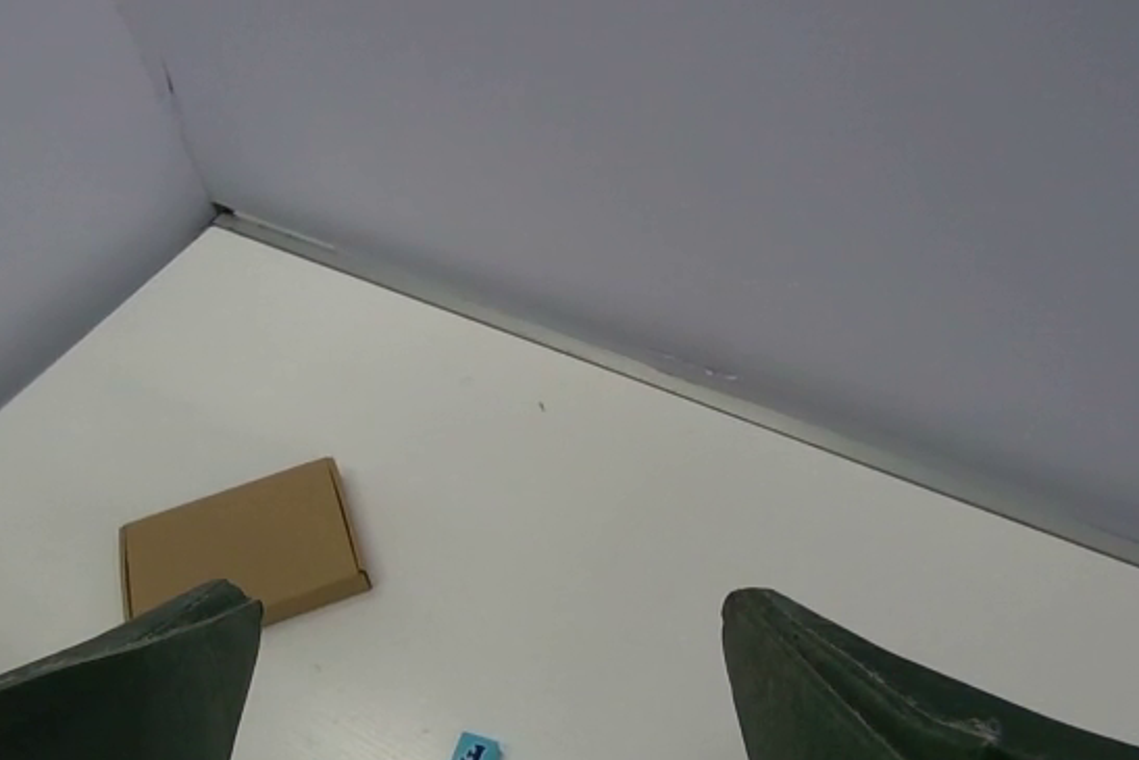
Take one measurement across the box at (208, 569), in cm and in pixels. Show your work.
Physical size: about 20.3 cm
Edges: (124, 598), (351, 522)
Apparent size = sqrt((351 - 124)^2 + (598 - 522)^2) = 239 px
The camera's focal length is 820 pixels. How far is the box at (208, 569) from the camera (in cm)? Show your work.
Depth = focal length * physical size / apparent size = 820 * 20.3 / 239 = 69.6 cm
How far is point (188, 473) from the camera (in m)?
0.80
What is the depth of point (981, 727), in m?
0.08
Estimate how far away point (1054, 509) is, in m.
0.70
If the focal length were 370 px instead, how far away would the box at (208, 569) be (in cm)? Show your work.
Depth = focal length * physical size / apparent size = 370 * 20.3 / 239 = 31.4 cm
